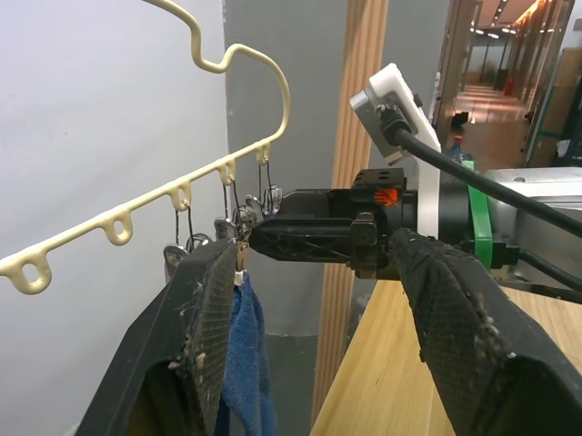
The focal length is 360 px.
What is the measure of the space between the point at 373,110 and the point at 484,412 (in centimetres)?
12.8

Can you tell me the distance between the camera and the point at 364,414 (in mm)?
330

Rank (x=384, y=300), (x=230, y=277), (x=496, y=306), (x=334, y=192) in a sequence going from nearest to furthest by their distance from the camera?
(x=496, y=306), (x=230, y=277), (x=334, y=192), (x=384, y=300)

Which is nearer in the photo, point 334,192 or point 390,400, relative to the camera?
point 334,192

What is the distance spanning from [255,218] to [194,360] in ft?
0.382

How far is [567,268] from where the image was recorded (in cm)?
15.2

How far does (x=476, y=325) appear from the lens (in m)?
0.062

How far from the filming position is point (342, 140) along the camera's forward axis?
1.442ft

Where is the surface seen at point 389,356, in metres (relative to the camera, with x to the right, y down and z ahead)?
(0.115, 0.157, 0.398)

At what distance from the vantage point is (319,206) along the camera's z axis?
7.13 inches

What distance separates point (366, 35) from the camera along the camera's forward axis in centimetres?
37.8

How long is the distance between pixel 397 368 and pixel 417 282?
34.2 centimetres

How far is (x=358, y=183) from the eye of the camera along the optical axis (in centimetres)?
17.6

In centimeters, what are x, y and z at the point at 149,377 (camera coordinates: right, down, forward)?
(-2.2, 2.6, 5.7)

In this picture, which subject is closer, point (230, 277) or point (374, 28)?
point (230, 277)

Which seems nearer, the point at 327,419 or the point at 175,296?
the point at 175,296

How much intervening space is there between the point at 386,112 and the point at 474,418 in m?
0.120

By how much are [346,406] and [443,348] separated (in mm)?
305

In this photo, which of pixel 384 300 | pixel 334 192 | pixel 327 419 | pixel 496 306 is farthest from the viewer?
pixel 384 300

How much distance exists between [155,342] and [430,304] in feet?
0.189

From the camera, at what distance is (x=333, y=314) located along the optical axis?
1.812 feet

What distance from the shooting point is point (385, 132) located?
0.144 meters

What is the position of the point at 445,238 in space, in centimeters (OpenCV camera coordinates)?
(7.0, 1.0, 15.7)
